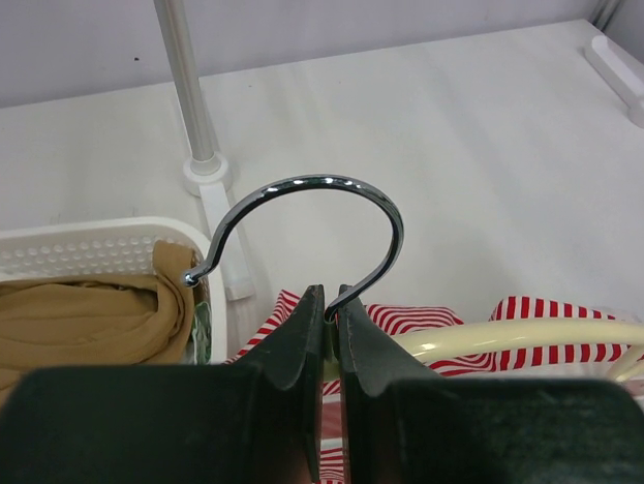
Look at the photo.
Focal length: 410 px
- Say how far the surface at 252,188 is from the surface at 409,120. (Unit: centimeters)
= 25.4
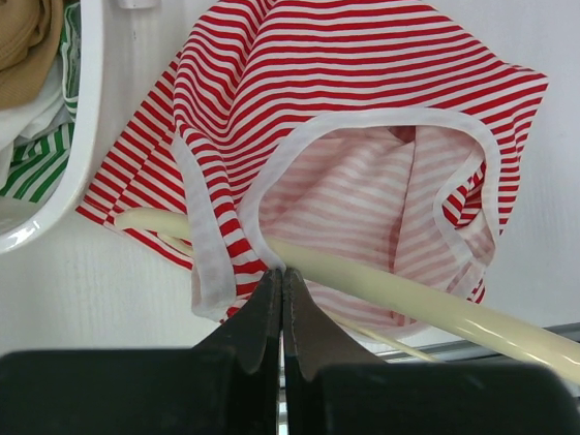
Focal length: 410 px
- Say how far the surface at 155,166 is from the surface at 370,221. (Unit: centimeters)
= 16.0
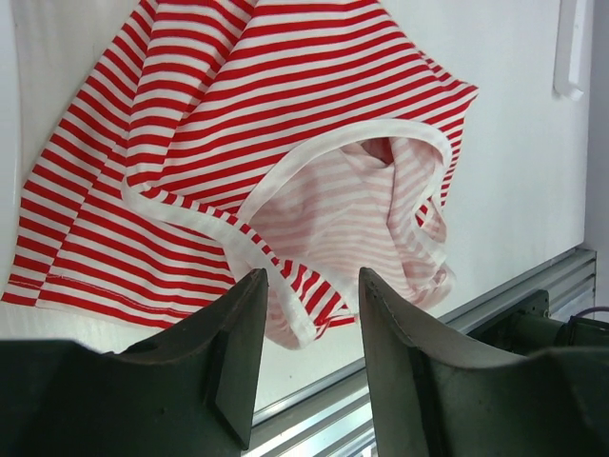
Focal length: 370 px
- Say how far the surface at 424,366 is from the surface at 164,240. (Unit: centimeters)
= 19.8
